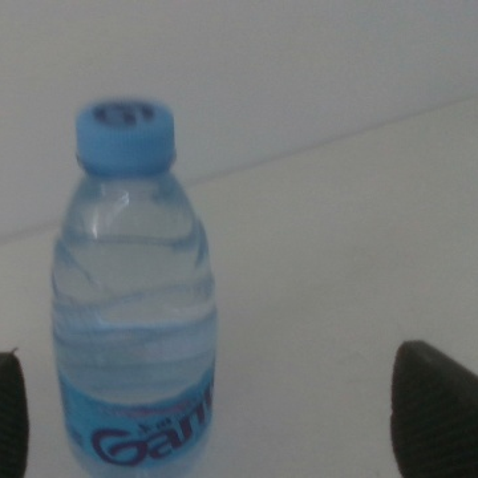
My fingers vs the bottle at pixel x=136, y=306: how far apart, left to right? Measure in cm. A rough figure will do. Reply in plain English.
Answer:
The arm's lateral step to align the jaws with the bottle at pixel x=136, y=306 is 2 cm left.
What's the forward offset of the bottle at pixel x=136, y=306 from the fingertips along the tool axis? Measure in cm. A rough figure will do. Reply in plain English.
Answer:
Projected onto the approach axis, the distance from the fingertips to the bottle at pixel x=136, y=306 comes to 9 cm.
